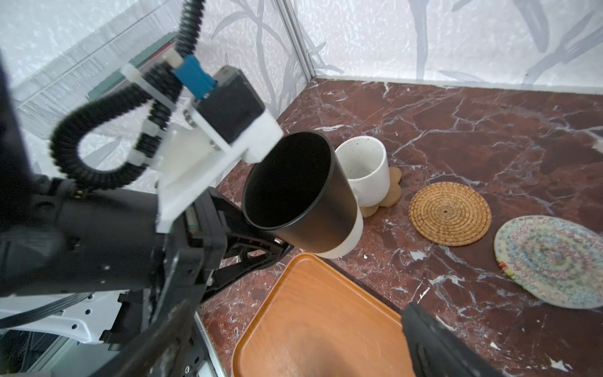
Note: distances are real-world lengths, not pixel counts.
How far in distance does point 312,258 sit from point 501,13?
1.759ft

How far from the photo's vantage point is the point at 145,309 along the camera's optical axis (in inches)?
5.16

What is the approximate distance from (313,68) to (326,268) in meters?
0.689

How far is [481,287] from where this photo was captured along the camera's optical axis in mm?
279

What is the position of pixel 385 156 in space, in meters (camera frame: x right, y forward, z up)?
(0.143, 0.330, 0.049)

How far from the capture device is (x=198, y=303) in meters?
0.124

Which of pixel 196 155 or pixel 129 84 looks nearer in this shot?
pixel 129 84

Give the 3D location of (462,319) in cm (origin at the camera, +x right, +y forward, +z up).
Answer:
(21.6, 27.1, -15.5)

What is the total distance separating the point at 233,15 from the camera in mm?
594

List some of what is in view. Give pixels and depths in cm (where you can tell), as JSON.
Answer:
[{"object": "black cup", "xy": [294, 192]}, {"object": "tan paw coaster", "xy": [391, 192], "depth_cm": 39.7}, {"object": "rattan coaster", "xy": [449, 214], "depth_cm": 33.7}, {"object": "orange-brown tray", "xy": [319, 319], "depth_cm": 33.8}, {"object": "rope coaster", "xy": [551, 261]}, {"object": "speckled white cup", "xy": [365, 170]}]

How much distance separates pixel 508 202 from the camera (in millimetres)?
317

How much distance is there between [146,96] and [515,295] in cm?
41.4

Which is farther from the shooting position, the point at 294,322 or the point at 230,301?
the point at 230,301

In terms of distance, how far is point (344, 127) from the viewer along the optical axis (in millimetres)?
560

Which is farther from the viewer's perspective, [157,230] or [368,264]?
[368,264]

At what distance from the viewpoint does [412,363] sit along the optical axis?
0.281 feet

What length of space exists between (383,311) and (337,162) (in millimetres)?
255

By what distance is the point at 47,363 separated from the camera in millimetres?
556
